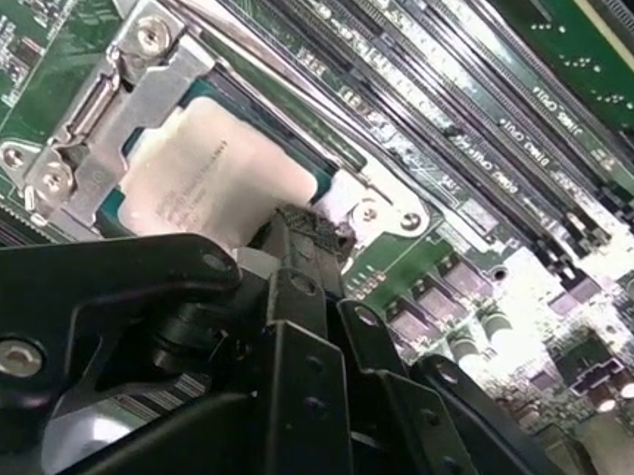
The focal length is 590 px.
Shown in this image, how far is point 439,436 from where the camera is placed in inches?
3.52

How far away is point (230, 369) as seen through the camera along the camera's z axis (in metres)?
0.10

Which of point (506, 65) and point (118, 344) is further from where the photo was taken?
point (506, 65)

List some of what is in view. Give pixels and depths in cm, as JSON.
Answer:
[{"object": "cpu cover", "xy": [119, 103], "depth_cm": 14.1}, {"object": "thin shiny lever rod", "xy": [274, 50], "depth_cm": 14.2}]

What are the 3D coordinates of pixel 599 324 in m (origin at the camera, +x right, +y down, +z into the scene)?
(0.084, 0.026, 0.183)

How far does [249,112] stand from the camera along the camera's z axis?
14.3cm

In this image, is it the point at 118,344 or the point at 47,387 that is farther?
the point at 118,344

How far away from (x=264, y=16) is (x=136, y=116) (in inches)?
1.52

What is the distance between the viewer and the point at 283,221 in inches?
5.98

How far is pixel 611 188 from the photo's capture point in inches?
6.15

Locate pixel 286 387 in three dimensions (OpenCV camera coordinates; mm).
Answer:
(-4, 21, 82)

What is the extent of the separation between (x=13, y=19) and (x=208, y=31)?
0.156ft

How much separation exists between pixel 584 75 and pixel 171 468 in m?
0.12

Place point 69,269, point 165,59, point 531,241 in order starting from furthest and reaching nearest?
1. point 531,241
2. point 165,59
3. point 69,269

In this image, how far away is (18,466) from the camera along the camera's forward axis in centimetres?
6.4

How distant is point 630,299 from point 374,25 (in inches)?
4.33

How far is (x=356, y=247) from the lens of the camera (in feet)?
0.54

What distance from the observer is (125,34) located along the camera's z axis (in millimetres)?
135
